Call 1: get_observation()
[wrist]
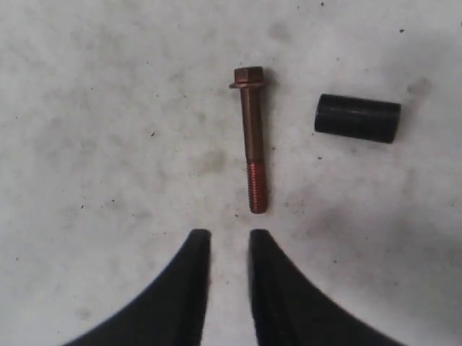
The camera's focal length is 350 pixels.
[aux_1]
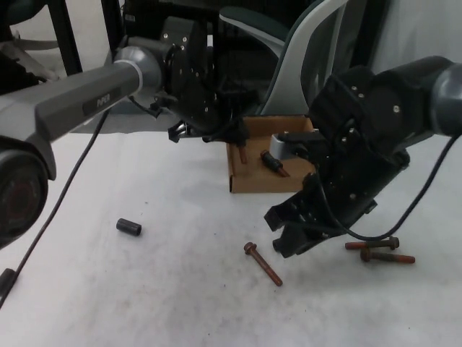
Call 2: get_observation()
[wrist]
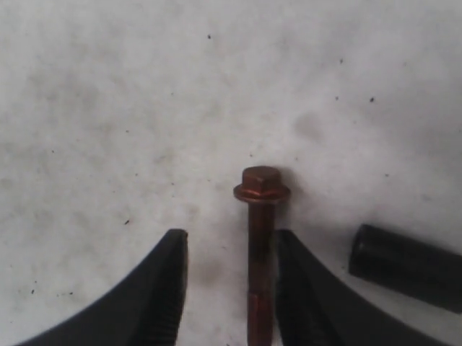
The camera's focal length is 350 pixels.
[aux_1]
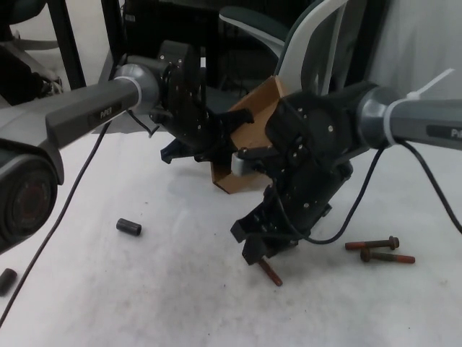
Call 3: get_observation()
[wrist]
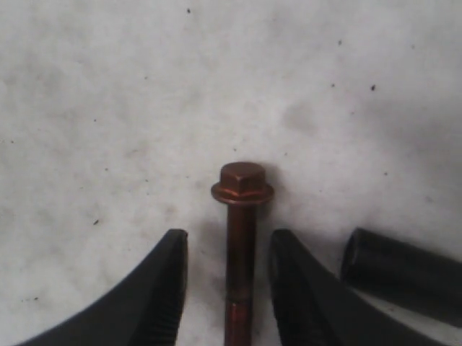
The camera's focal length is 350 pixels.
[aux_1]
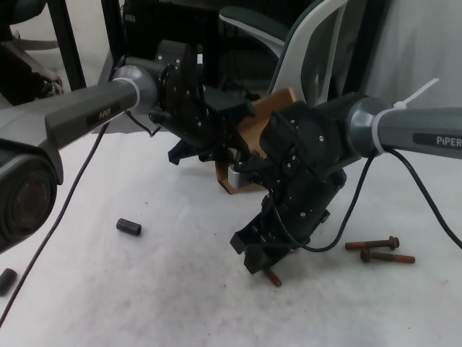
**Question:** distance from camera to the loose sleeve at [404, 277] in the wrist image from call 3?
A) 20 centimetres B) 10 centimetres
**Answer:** B) 10 centimetres

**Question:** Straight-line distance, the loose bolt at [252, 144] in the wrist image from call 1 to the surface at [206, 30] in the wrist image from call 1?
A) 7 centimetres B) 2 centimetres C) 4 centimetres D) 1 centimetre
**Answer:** A) 7 centimetres

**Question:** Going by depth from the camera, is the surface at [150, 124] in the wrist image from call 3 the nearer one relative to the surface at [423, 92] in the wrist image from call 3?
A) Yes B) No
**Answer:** B) No

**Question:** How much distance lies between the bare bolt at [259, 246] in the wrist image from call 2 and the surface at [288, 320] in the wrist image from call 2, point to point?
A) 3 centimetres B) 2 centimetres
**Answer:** A) 3 centimetres

